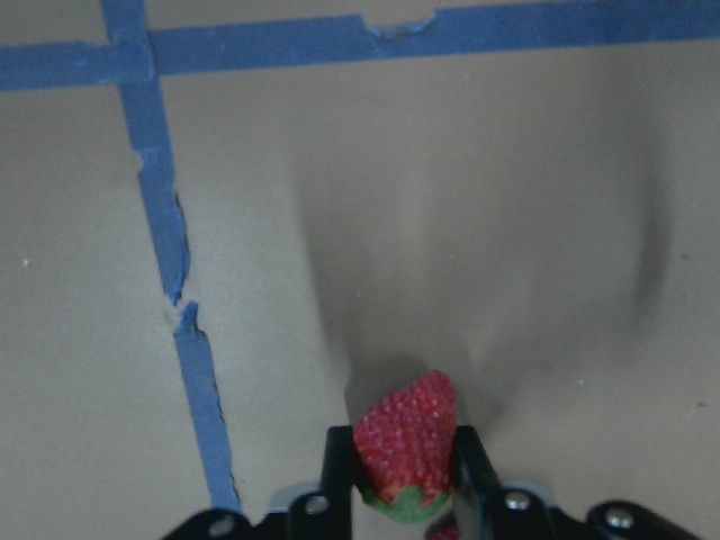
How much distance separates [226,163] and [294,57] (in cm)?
3.1

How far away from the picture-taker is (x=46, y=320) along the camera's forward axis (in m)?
0.148

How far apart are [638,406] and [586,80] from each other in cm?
9.8

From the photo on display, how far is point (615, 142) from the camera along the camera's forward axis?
0.129m

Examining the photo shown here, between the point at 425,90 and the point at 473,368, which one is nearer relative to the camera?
the point at 425,90

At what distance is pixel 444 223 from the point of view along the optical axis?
0.137 m

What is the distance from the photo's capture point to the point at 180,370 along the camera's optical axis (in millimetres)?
154

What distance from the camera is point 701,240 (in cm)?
13.9

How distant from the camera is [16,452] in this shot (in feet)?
0.543

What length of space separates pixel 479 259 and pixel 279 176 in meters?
0.057

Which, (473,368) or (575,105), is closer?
(575,105)

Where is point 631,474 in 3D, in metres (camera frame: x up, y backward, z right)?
(-0.066, -0.169, 0.087)

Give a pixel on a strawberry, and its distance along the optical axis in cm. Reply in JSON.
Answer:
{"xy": [405, 444], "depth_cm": 13.8}

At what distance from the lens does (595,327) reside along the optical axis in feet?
0.488

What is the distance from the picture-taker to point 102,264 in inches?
5.57

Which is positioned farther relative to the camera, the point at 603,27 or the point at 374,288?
the point at 374,288

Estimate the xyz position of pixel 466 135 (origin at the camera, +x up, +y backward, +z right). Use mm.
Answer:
(34, -129, 26)

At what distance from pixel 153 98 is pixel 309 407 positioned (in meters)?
0.096
